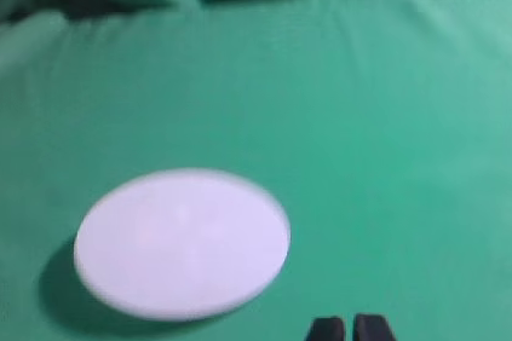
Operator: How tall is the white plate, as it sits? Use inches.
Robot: 0.6 in
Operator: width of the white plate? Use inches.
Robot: 4.6 in
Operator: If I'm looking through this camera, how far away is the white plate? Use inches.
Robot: 13.5 in
